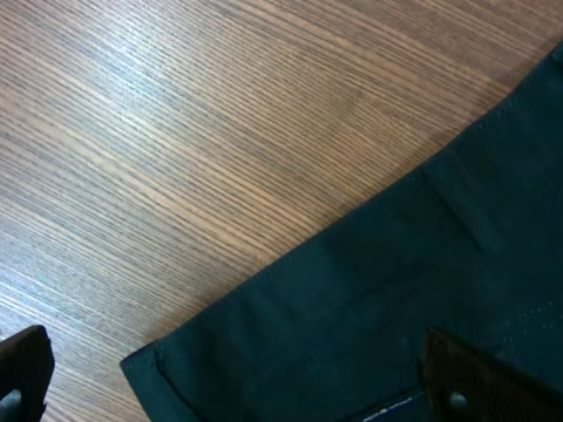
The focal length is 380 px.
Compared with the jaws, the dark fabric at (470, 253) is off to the right.
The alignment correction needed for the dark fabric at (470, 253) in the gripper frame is 115 mm to the right and 29 mm down.
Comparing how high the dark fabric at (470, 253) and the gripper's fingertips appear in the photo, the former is higher.
